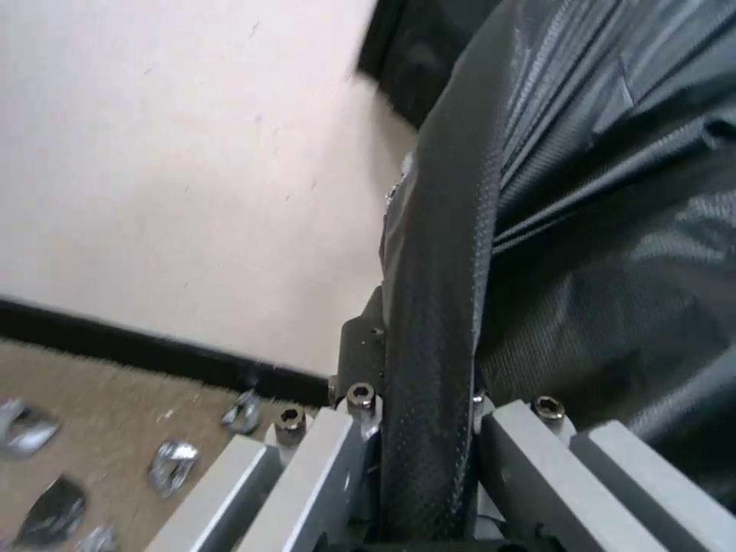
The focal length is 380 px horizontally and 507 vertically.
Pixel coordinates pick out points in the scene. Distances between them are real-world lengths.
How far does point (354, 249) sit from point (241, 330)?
0.189m

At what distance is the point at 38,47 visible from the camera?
13.86 inches

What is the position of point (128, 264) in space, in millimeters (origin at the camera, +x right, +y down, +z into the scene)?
(-303, -17, 470)

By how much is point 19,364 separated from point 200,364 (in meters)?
0.216

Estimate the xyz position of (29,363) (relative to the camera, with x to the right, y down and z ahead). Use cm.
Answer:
(-44.5, 8.0, 48.7)

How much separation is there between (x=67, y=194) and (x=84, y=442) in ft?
0.743

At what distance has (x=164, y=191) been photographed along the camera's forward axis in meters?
0.434

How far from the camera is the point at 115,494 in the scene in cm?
44.0

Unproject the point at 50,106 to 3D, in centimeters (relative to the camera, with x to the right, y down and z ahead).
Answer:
(-32.2, -13.4, 37.5)

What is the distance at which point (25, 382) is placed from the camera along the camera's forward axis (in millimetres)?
472

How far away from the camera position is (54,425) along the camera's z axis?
0.456 meters

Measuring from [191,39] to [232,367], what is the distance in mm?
342

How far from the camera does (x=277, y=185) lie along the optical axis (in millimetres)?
451

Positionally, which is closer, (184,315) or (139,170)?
(139,170)

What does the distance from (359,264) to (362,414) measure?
0.420 m

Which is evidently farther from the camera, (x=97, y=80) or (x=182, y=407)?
(x=182, y=407)

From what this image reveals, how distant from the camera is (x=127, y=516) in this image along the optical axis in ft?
1.418

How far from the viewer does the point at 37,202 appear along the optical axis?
41.7cm

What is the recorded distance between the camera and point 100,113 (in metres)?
0.386

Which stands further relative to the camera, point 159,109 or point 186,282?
point 186,282

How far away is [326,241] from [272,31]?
7.78 inches
